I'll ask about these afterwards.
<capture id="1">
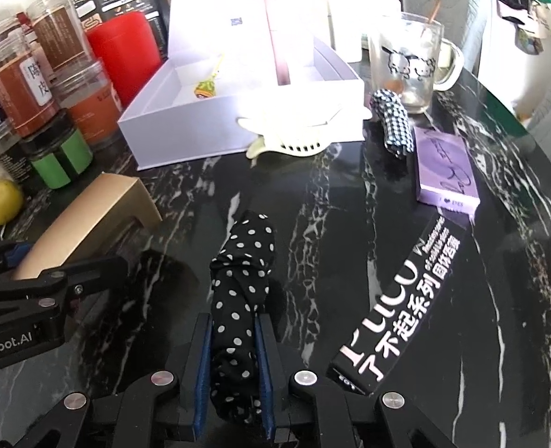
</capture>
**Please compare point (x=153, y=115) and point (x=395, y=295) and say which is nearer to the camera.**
point (x=395, y=295)

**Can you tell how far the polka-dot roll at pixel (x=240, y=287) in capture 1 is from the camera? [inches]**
4.6

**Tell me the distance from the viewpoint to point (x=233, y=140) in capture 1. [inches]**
9.9

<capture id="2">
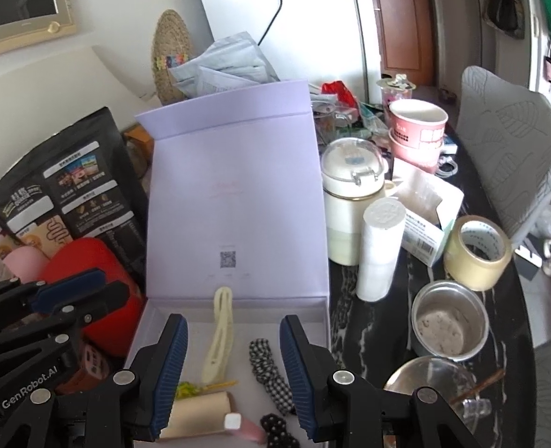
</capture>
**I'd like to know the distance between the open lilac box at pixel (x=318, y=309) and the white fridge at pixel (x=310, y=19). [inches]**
30.8

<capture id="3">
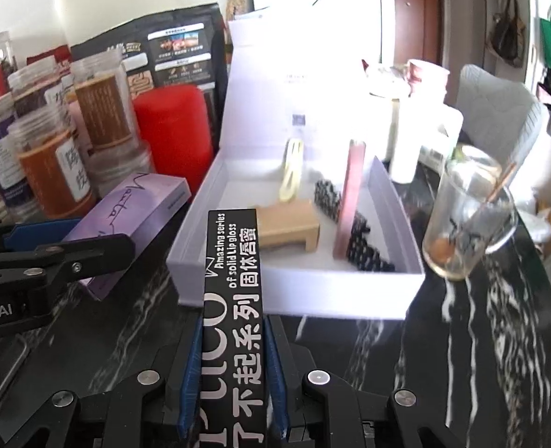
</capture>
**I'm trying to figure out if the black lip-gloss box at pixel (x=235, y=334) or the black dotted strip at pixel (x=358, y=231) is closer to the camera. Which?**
black lip-gloss box

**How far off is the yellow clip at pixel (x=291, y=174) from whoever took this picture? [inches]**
14.7

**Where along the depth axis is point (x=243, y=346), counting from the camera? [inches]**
4.1

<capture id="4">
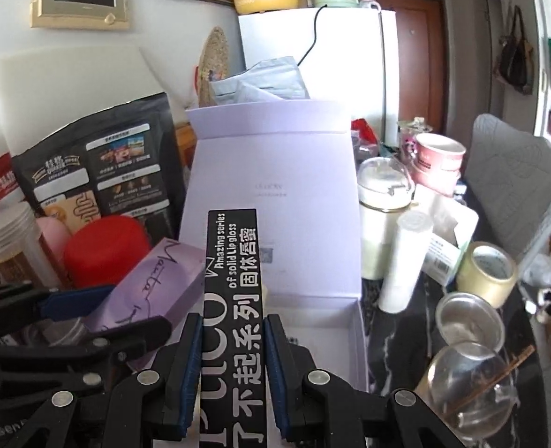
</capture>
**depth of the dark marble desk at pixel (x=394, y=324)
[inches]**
13.3

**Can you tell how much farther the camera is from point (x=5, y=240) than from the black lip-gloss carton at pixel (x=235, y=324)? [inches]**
1.9

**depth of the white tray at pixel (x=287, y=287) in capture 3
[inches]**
9.2

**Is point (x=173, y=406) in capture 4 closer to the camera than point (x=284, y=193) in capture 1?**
yes

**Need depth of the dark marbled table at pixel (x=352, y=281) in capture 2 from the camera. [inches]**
14.9

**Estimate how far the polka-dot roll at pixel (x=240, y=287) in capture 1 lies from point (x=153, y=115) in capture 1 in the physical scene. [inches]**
7.4

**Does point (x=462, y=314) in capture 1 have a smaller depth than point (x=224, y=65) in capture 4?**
yes

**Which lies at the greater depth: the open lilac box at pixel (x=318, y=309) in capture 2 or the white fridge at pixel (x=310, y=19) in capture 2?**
white fridge

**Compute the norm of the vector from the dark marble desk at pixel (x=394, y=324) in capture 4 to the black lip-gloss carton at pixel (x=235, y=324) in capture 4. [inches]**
11.8

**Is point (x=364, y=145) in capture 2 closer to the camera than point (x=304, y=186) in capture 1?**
no

